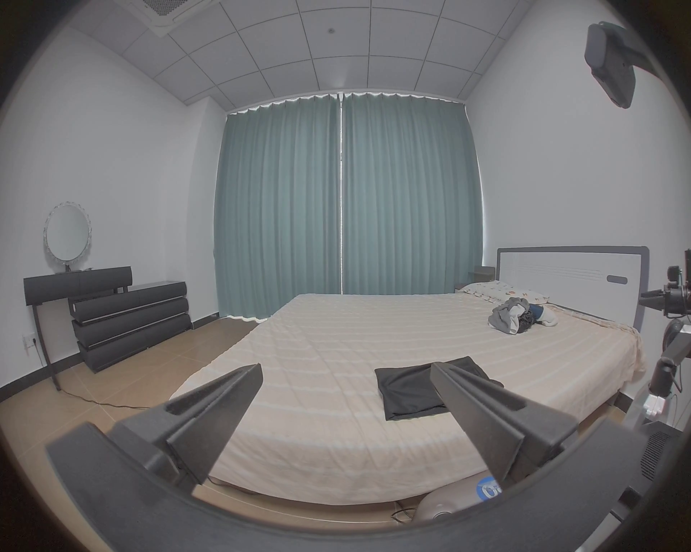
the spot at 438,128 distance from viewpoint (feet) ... 5.9
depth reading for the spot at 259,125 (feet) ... 6.2
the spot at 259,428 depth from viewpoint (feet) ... 1.0
